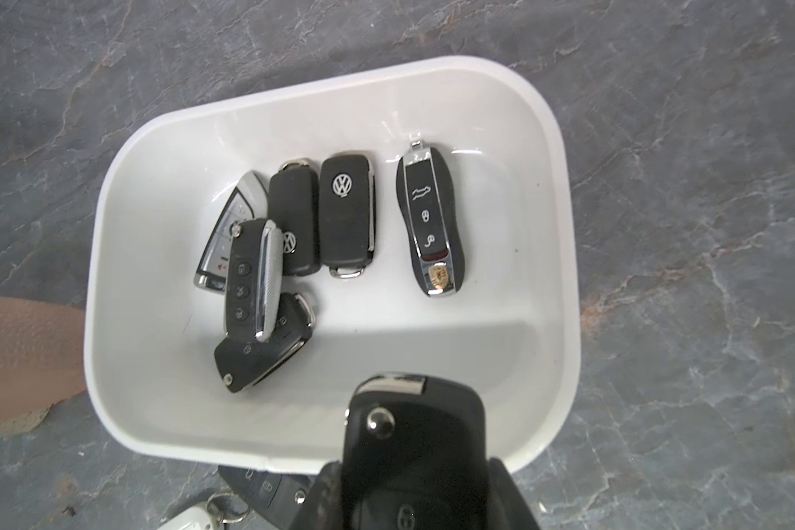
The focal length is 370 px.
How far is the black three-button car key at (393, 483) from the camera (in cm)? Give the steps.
True size ≈ 3.2 cm
Endpoints: (342, 483), (488, 484)
Size in the image = sqrt((488 - 342)^2 + (484 - 483)^2) = 146 px
Depth = focal length * true size / size in the image = 370 * 3.2 / 146 = 8.1 cm
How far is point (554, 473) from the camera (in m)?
0.192
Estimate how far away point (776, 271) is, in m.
0.177
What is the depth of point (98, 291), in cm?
20.5
